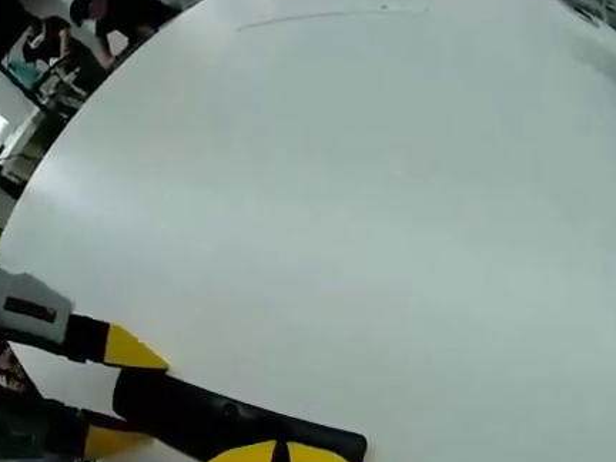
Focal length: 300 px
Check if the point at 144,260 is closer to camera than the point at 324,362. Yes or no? no
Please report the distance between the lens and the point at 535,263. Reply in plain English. Along the camera's viewing axis, the point at 535,263 is 131 mm out.
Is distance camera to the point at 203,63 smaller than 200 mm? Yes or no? no
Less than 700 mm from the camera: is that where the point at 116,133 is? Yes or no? yes
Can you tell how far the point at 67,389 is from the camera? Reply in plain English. The distance from the camera to the point at 67,389 is 164 mm.
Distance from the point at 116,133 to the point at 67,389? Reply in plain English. The segment joining the point at 67,389 and the point at 116,133 has a length of 339 mm.
